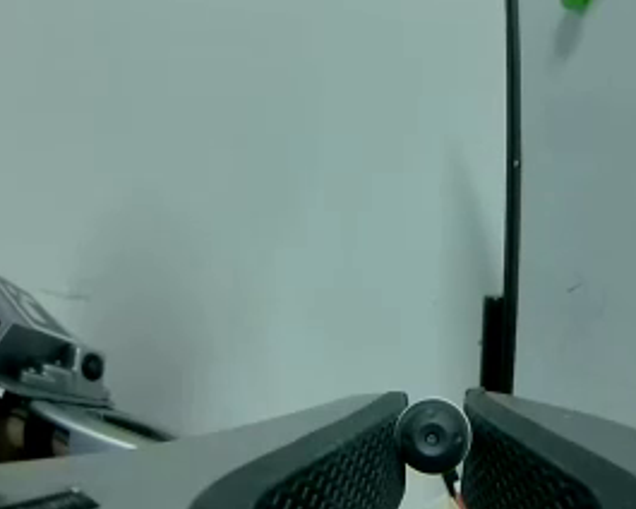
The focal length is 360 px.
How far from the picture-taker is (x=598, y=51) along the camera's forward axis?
13.8 centimetres

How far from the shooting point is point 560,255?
0.619 feet

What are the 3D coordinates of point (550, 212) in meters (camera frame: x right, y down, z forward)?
(0.146, -0.025, 0.197)

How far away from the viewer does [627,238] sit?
0.434 feet

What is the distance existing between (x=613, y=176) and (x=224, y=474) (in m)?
0.198

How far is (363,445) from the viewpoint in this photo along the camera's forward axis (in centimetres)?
8.9

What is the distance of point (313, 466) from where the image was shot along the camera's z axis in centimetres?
7.5

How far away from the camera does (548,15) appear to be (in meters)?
0.180

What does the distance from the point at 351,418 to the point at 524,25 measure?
285 mm

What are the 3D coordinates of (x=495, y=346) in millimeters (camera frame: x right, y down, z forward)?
(139, 79, 267)

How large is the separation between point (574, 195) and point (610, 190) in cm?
3.0

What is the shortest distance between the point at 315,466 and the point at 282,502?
1.1 cm

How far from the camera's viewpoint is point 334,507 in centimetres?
8.0

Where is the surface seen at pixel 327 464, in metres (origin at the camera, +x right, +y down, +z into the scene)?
(0.000, 0.046, 0.078)

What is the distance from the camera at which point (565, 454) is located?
5.9cm

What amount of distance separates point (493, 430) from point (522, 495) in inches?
0.68

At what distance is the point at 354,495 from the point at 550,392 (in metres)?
0.180

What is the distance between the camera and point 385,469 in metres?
0.098
